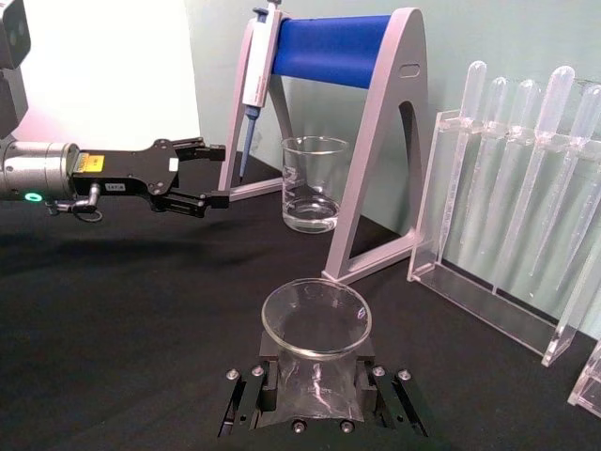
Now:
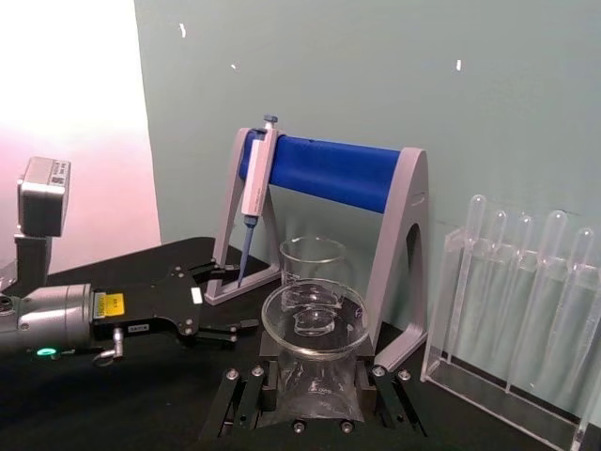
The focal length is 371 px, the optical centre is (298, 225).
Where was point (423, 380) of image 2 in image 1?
[408, 278]
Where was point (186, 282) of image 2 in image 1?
[167, 153]
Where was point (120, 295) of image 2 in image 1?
[102, 157]
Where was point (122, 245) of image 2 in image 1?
hidden
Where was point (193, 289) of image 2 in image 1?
[172, 159]
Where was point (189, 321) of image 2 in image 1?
[160, 184]
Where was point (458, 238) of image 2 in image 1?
[454, 117]
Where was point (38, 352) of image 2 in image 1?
[25, 196]
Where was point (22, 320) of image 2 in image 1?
[7, 163]
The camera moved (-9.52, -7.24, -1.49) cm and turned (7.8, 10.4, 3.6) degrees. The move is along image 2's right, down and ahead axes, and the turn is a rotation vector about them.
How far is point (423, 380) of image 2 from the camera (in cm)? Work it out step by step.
In image 1: (408, 278)
Lens distortion: small
Corrected for the turn = (408, 278) rotated by (-7.8, -10.4, -3.6) degrees = (344, 323)
Shift in x = 344 − 423 = -79 px
Pixels from centre = 344 − 298 = 46 px
Depth = (focal length × move right − pixels from centre × move ahead) ÷ shift = (371 × (-9.52) − 46 × (-1.49)) ÷ (-79) = (-3531.92 − (-68.54)) ÷ (-79) = -3463.38 ÷ (-79) = 43.8 cm
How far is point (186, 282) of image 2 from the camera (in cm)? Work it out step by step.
In image 1: (167, 153)
Lens distortion: small
Corrected for the turn = (167, 153) rotated by (-7.8, -10.4, -3.6) degrees = (85, 212)
Shift in x = 85 − 186 = -101 px
Pixels from centre = 85 − 298 = -213 px
Depth = (focal length × move right − pixels from centre × move ahead) ÷ shift = (371 × (-9.52) − (-213) × (-1.49)) ÷ (-101) = (-3531.92 − 317.37) ÷ (-101) = -3849.29 ÷ (-101) = 38.1 cm
